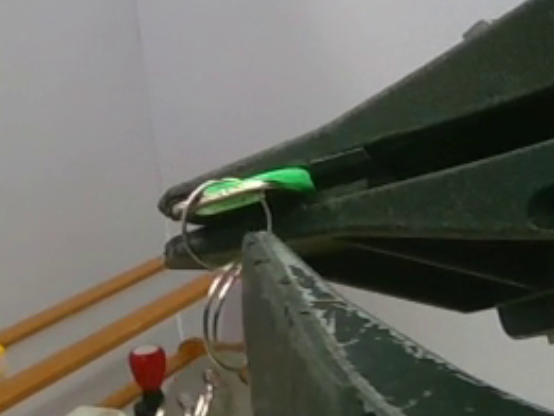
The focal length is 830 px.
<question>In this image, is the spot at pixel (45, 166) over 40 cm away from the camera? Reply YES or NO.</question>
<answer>YES</answer>
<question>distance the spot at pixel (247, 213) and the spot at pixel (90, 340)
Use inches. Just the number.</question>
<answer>19.4</answer>
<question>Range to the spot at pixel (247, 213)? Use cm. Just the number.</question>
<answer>17.3</answer>
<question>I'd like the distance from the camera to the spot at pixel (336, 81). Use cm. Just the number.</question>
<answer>86.3</answer>
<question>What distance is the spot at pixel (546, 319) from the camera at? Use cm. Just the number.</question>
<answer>19.7</answer>
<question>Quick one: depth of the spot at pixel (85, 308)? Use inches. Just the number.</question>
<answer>29.1</answer>
